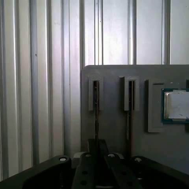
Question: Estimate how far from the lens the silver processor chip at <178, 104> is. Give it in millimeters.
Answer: About 169mm.

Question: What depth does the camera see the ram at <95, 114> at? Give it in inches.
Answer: The depth is 6.9in.

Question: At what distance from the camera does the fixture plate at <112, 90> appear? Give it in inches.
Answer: That's 7.0in.

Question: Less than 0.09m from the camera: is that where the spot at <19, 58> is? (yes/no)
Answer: no

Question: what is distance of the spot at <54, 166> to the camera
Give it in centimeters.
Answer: Maybe 9.7cm.

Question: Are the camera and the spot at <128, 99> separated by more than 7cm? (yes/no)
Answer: yes

